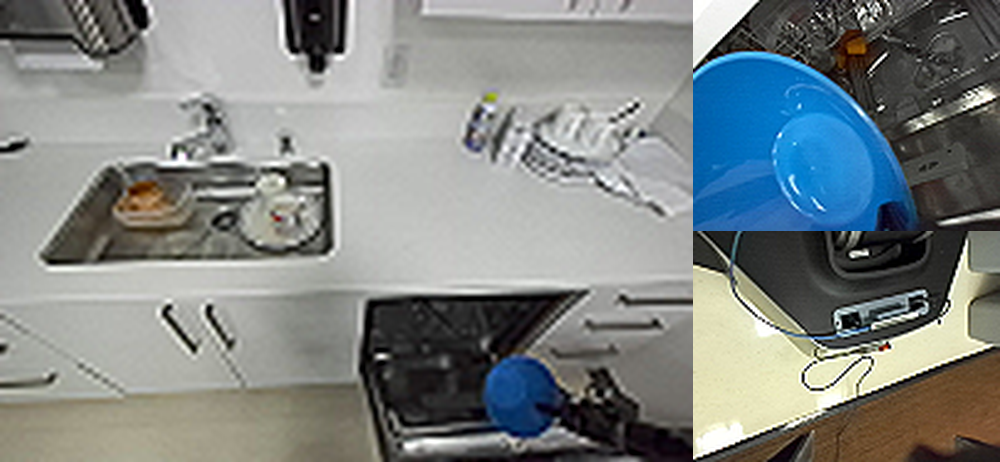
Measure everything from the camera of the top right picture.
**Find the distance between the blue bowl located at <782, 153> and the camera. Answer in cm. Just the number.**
19.9

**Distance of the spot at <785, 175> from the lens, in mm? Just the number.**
202

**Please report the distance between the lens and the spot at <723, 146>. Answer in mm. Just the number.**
184

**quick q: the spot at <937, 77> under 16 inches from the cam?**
No.

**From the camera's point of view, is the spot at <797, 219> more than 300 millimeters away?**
No.

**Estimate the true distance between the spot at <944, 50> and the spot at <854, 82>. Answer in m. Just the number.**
0.409

